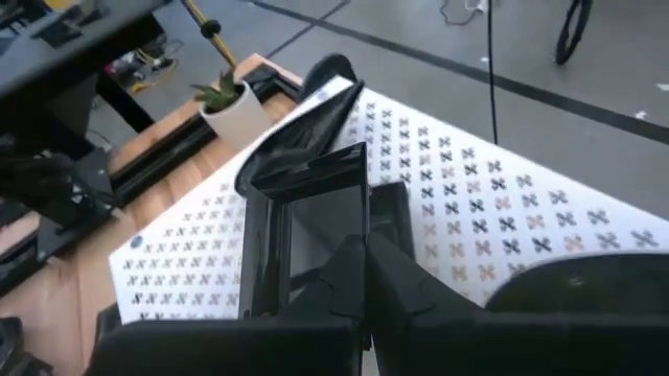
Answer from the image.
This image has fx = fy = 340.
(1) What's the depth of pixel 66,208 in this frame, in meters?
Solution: Approx. 0.478 m.
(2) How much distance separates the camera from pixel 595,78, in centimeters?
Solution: Approx. 137.8 cm.
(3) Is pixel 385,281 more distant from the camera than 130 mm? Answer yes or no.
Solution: No.
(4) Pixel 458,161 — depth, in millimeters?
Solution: Approx. 181 mm.
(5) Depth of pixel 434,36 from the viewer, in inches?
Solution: Approx. 78.1 in.
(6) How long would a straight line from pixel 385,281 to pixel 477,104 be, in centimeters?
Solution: Approx. 163.6 cm.
